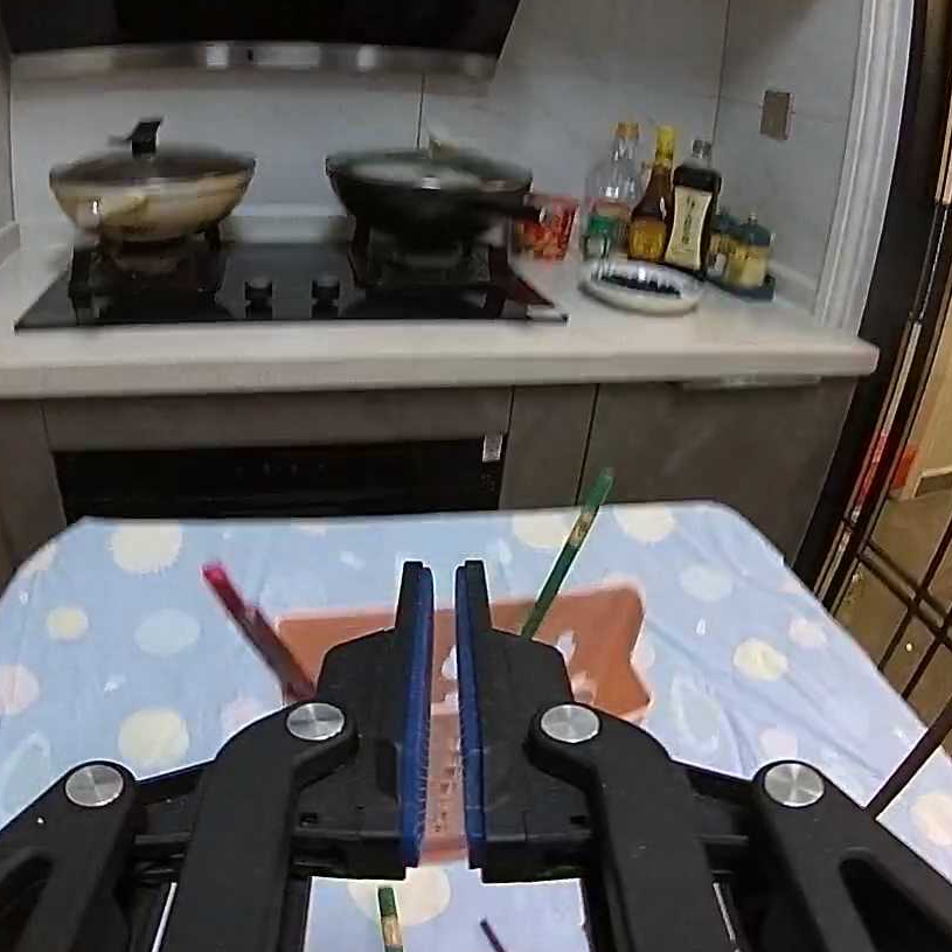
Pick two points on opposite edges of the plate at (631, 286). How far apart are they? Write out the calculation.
True span ≈ 19.4 cm
Edge pixels: (582, 278), (700, 297)
Span in pixels = √((700 - 582)² + (297 - 278)²) = 120 px
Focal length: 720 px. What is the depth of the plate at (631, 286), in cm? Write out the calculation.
Distance = focal length × true span / span in pixels = 720 × 19.4 / 120 = 116.4 cm
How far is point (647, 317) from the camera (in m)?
1.060
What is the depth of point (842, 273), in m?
1.097
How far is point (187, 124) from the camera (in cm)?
119.8
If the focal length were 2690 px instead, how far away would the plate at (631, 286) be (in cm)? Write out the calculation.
Distance = focal length × true span / span in pixels = 2690 × 19.4 / 120 = 434.9 cm
